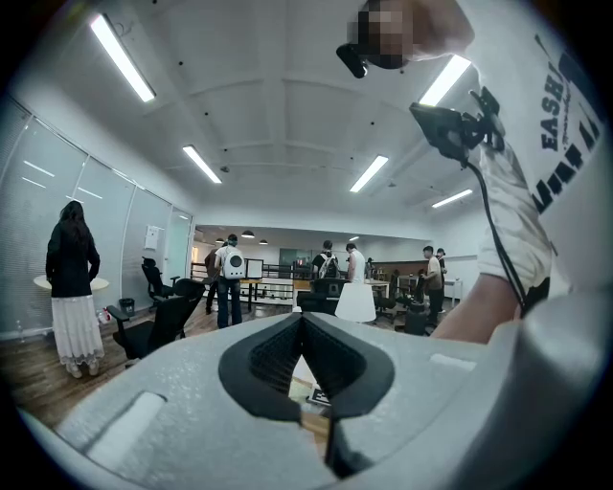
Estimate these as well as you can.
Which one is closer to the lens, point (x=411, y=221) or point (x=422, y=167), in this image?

point (x=422, y=167)

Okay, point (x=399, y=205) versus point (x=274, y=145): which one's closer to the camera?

point (x=274, y=145)

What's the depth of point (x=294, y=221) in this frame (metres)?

4.00 m

